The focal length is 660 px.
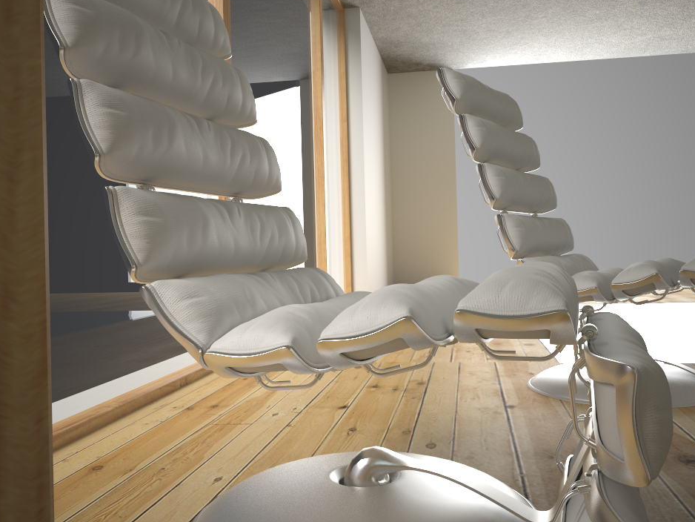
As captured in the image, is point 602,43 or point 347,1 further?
point 602,43

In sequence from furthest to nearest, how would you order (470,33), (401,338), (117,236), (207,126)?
(470,33) → (207,126) → (117,236) → (401,338)

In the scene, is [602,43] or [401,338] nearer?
[401,338]

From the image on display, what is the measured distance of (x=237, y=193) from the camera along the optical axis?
128 centimetres

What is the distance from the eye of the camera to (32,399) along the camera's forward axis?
37 centimetres

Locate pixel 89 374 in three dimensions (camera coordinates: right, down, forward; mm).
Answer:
(-644, 283, 1661)

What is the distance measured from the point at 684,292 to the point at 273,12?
415cm

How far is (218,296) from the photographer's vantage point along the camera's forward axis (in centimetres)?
90

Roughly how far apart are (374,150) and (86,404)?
4.76m

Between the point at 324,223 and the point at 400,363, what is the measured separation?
213 centimetres

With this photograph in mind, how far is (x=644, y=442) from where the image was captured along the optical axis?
663mm

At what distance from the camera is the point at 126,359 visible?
1.84 m

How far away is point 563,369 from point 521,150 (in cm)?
71

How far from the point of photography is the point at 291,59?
12.2 feet

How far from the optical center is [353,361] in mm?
809

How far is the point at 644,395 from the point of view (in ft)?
2.18

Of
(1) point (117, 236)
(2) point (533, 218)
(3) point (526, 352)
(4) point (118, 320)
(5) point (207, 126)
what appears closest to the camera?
(1) point (117, 236)

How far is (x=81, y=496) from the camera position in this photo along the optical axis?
119 cm

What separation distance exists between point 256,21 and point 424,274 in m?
4.73

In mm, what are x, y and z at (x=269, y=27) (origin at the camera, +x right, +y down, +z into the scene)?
(-395, -1178, 3295)

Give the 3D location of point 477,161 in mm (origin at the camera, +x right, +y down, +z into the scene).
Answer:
(397, -305, 1991)

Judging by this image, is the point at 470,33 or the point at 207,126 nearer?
the point at 207,126

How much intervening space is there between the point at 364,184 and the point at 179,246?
4.56 meters
